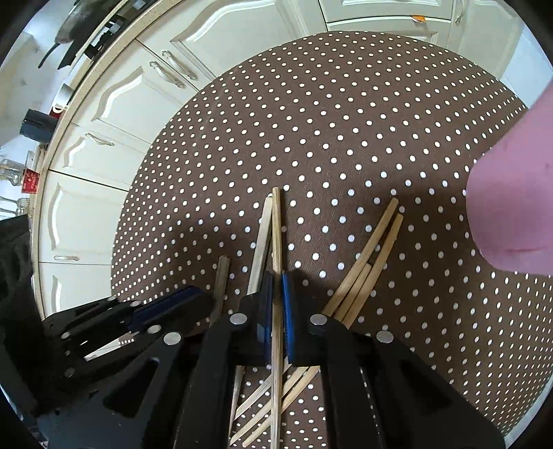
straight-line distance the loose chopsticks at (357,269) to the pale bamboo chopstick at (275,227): 2.2 inches
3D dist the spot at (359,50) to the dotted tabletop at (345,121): 3.2 inches
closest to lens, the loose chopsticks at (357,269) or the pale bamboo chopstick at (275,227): The loose chopsticks
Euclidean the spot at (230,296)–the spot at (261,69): 7.6 inches
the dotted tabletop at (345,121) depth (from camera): 4.9 inches
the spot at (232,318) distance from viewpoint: 3.0 inches
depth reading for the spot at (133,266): 7.4 inches
